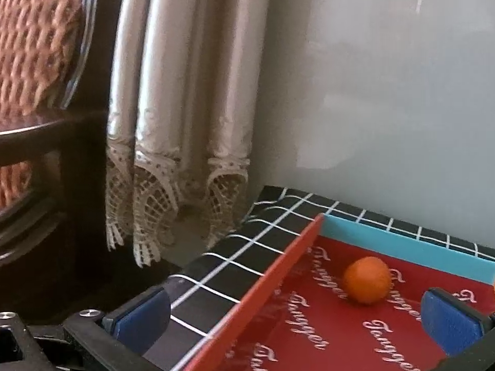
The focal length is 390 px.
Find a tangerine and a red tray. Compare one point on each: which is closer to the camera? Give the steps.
Tangerine: at (367, 280), depth ≈ 29.4 cm
Red tray: at (349, 357), depth ≈ 24.8 cm
Depths: 24.8 < 29.4
Closer: red tray
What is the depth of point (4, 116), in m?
0.557
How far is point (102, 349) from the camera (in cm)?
7.4
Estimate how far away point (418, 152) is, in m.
0.499
